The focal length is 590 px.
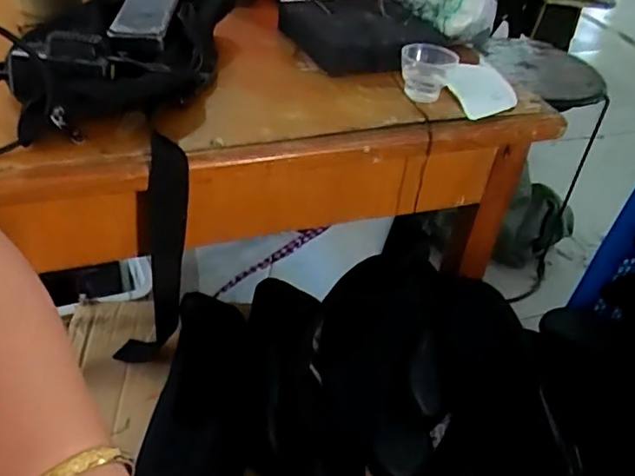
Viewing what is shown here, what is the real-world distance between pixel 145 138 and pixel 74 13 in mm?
256

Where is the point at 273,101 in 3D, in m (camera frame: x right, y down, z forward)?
(-0.043, -0.134, 0.573)

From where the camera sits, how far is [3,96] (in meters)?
0.501

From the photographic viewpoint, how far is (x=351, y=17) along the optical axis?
68.3 centimetres

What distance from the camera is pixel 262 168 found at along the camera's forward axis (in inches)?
20.02

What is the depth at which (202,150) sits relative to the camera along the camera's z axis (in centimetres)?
49.3

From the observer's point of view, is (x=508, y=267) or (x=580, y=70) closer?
(x=580, y=70)

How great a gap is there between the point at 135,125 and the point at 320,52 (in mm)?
246

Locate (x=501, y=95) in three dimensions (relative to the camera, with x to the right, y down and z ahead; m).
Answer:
(0.191, -0.148, 0.611)

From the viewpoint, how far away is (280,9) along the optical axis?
72.1cm

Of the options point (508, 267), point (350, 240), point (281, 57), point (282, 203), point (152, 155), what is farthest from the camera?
point (508, 267)

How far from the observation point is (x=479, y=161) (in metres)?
0.615

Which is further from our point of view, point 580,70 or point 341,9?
point 580,70

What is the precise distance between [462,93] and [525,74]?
0.523m

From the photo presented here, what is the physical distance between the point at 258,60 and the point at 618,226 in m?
0.593

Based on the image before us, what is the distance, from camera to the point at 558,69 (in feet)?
3.619

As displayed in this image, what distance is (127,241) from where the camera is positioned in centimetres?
52.6

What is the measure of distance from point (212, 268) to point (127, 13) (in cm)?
65.2

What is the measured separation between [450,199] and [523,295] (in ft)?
2.194

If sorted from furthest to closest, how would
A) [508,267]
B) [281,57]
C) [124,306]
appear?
[508,267] > [124,306] > [281,57]

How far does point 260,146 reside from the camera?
0.507 metres

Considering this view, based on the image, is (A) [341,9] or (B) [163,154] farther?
(A) [341,9]

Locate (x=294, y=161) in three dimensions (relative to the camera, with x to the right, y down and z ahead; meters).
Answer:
(-0.020, -0.068, 0.516)
